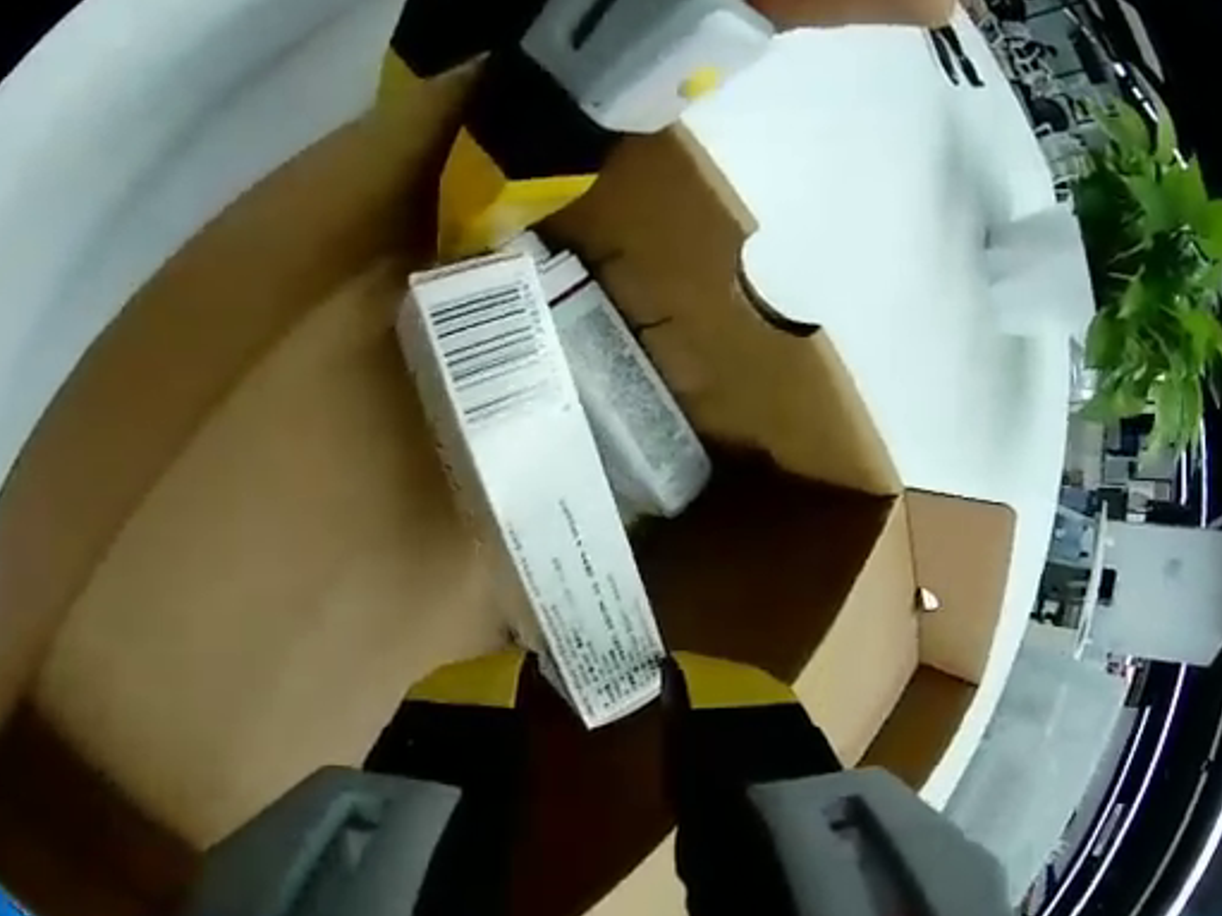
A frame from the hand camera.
Quick one: the barcode wider than 0.4 inches? Yes or no?
Answer:
yes
Which horizontal direction does the box at (225,558) take toward the barcode in this image, right or left?
Answer:
right
To get the box at (225,558) onto the barcode, is the required image direction down or up?
Answer:
up
